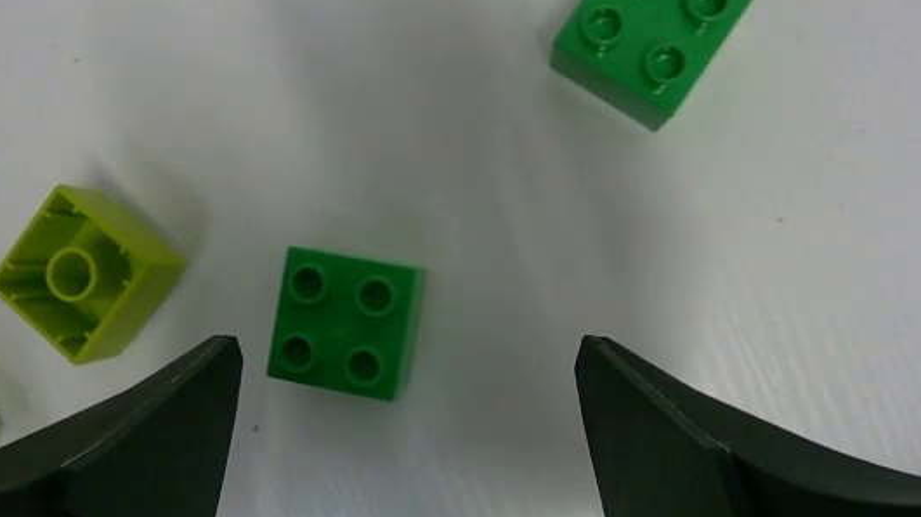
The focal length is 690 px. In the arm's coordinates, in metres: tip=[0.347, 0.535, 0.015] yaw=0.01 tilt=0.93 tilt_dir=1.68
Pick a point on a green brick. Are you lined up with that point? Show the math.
Green brick: at (656, 14)
Spot straight below the gripper: (411, 349)
Gap right in the image ≈ 0.056 m
Gap up in the image ≈ 0.074 m
Image right, in the arm's axes = (cos(yaw), sin(yaw)) = (cos(0.01), sin(0.01)) = (1.000, 0.010)
Image up, in the arm's axes = (-sin(yaw), cos(yaw)) = (-0.010, 1.000)
Move = gap right · image right + gap up · image up = 0.056 · (1.000, 0.010) + 0.074 · (-0.010, 1.000) = (0.055, 0.075) m
Target = tip + move = (0.347, 0.535) + (0.055, 0.075) = (0.402, 0.610) m
Distance to move = √(0.055² + 0.075²) = 0.093 m
Lined up (within 0.02 m)? 0.093 ≥ 0.02, so no
